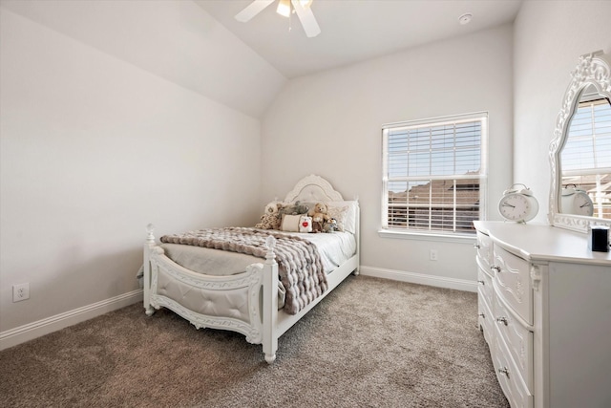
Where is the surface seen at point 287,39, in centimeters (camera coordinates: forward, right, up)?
(295, -20, 190)

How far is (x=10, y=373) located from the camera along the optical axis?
155 cm

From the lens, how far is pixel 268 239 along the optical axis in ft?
5.57

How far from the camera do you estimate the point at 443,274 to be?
298 cm

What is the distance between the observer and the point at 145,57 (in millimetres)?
2537

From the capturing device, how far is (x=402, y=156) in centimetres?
328

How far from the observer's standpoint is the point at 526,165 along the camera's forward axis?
7.37ft

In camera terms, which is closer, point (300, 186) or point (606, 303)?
point (606, 303)

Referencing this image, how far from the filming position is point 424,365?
164 centimetres

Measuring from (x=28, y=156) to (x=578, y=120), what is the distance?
11.8ft

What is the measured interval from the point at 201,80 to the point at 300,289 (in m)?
2.73

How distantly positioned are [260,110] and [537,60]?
10.9 ft

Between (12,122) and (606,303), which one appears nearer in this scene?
(606,303)

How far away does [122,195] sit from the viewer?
8.11ft

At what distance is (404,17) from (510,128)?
159cm

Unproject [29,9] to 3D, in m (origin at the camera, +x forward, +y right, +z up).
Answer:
(1.84, -1.99, 1.40)

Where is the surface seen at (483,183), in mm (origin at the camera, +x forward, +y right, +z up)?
(2828, 1972, 222)

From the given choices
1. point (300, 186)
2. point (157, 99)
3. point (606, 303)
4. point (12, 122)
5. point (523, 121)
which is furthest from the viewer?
point (300, 186)

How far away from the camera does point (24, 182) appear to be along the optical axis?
1.89 meters

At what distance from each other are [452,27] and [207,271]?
3418 mm

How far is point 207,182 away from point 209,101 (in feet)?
3.45

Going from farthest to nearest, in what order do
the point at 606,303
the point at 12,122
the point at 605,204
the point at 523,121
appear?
the point at 523,121
the point at 12,122
the point at 605,204
the point at 606,303

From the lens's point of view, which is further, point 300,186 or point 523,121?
point 300,186
